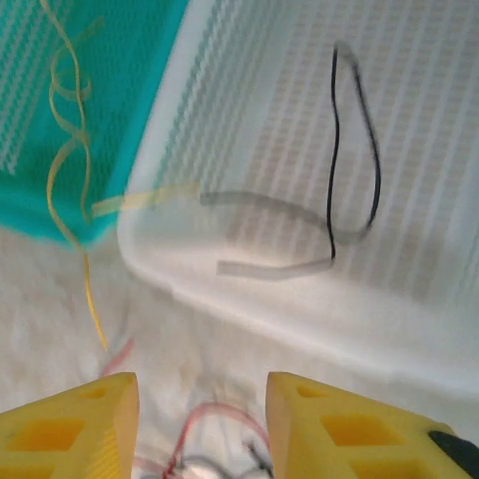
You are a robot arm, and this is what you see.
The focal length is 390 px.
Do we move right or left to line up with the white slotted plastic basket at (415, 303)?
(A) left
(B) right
(B) right
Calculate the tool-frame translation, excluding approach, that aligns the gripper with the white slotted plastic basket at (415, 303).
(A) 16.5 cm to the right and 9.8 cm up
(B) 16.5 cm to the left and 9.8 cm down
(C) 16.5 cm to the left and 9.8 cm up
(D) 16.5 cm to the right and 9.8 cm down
(D) 16.5 cm to the right and 9.8 cm down
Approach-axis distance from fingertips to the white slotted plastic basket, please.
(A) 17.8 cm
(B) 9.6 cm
(A) 17.8 cm
